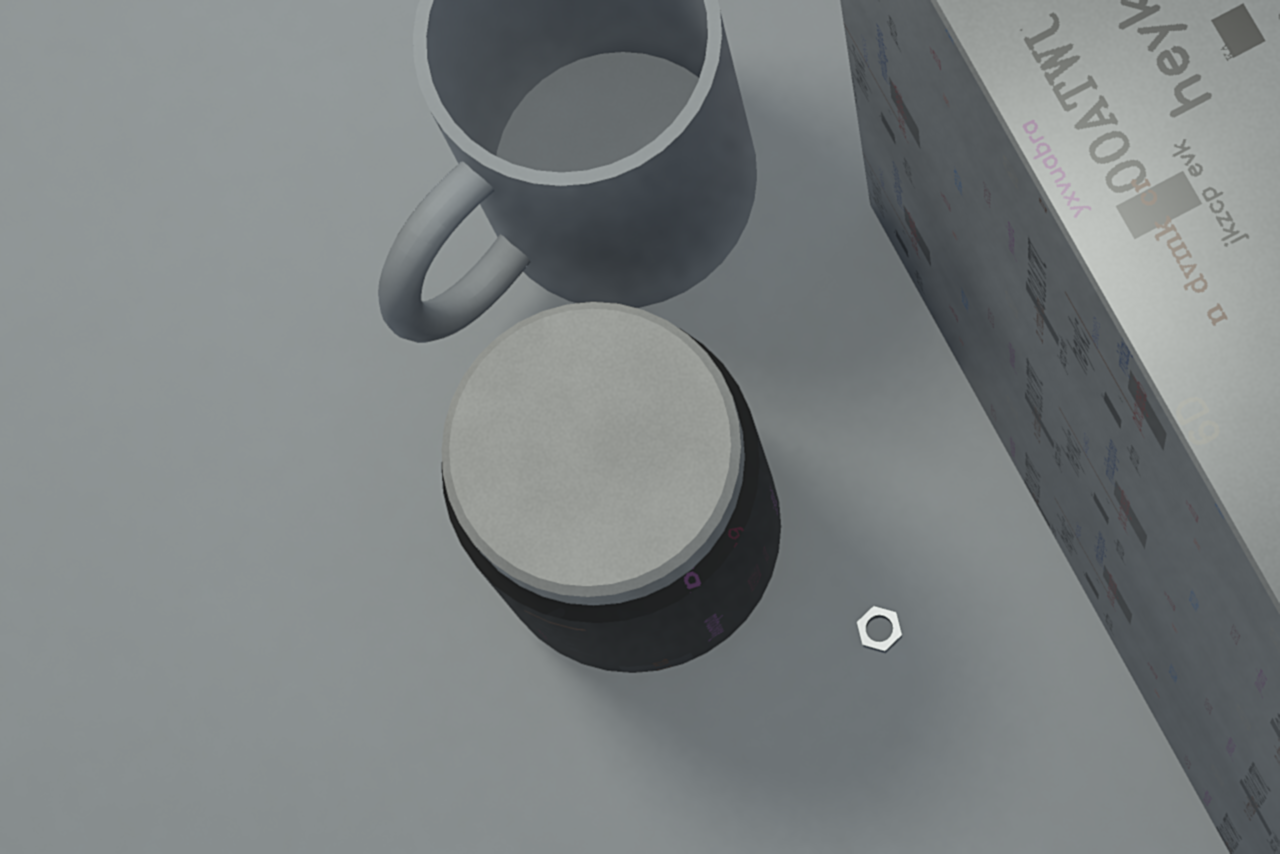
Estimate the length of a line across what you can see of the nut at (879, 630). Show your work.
True span ~ 1.2 cm
Edges: (873, 607), (885, 653)
Span in pixels = sqrt((885 - 873)**2 + (653 - 607)**2) = 48 px
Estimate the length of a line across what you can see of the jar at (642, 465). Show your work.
True span ~ 7.0 cm
Edges: (484, 576), (743, 396)
Span in pixels = sqrt((743 - 484)**2 + (576 - 396)**2) = 315 px
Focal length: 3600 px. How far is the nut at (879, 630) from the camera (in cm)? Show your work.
Distance from the camera = focal length * true span / span in pixels = 3600 * 1.2 / 48 = 90.0 cm
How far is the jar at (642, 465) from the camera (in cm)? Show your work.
Distance from the camera = focal length * true span / span in pixels = 3600 * 7.0 / 315 = 80.0 cm
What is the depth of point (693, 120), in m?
0.790
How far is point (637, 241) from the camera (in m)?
0.840
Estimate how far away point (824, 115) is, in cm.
90.2
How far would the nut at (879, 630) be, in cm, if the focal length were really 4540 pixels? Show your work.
Distance from the camera = focal length * true span / span in pixels = 4540 * 1.2 / 48 = 113.5 cm
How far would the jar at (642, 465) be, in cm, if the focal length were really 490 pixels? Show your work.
Distance from the camera = focal length * true span / span in pixels = 490 * 7.0 / 315 = 10.9 cm
